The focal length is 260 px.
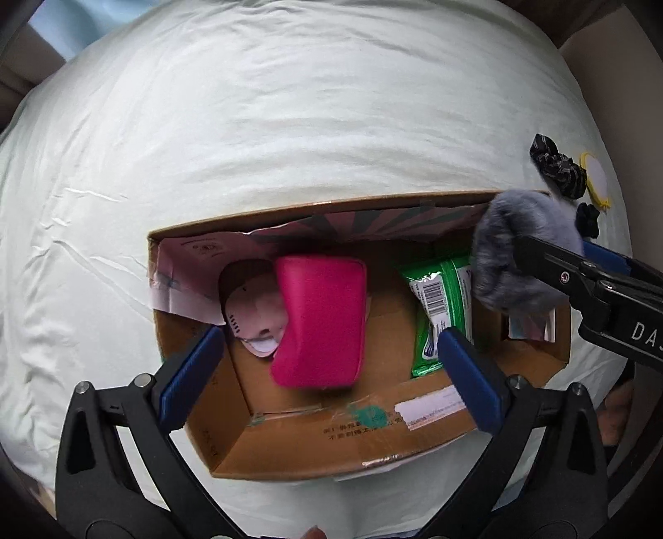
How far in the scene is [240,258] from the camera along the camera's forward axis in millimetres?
204

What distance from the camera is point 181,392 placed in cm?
6.8

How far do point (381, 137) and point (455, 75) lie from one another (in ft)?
0.62

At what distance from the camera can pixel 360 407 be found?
0.19 meters

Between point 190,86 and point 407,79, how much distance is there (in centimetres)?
27.3

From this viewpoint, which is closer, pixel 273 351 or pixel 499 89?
pixel 273 351

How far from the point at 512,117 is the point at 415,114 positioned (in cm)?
18.3

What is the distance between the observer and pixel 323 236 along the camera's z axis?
7.38 inches

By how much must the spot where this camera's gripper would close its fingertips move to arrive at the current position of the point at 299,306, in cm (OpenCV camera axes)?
(-2.2, -0.2, 3.9)

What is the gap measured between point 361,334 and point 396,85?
0.914ft

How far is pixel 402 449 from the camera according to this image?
0.12 meters

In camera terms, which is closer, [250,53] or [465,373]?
[465,373]

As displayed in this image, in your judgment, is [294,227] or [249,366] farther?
[249,366]

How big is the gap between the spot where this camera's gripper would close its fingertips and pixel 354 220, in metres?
0.07

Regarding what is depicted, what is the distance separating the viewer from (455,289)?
0.634 feet

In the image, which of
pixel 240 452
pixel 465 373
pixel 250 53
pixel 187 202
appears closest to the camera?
pixel 465 373

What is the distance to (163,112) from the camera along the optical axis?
0.22 meters

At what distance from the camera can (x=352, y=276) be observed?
178mm

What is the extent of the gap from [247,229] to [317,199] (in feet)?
0.28

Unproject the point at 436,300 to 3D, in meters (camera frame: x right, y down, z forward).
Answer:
(0.085, 0.034, 0.193)

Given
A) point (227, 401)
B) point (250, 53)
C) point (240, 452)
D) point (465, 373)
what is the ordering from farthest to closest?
point (250, 53), point (227, 401), point (240, 452), point (465, 373)

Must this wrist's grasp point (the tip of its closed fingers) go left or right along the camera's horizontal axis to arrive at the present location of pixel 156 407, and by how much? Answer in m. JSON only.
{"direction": "left", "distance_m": 0.055}

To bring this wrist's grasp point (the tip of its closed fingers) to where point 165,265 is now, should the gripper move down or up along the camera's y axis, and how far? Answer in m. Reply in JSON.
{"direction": "up", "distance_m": 0.030}

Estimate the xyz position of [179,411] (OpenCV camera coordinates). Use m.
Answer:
(-0.052, 0.052, 0.064)

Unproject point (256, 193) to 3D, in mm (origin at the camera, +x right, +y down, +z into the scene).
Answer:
(-67, -58, 216)

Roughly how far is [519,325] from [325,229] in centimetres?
22.7

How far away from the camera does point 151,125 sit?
0.711 feet
